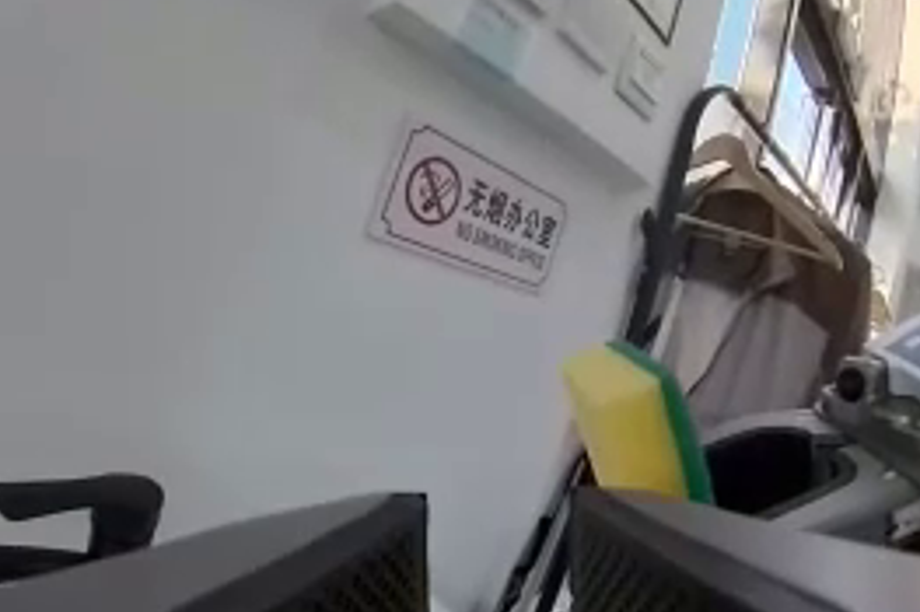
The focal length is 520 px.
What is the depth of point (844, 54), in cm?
225.8
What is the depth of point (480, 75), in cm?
49.9
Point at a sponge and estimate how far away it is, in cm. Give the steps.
Pixel: (634, 417)
Opposite edges: (585, 447), (688, 411)
Size in the image = sqrt((688 - 585)^2 + (447 - 411)^2) = 109 px
Actual size ≈ 4.0 cm
Depth = focal length * actual size / size in the image = 520 * 4.0 / 109 = 19.1 cm
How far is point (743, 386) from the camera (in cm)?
81.9
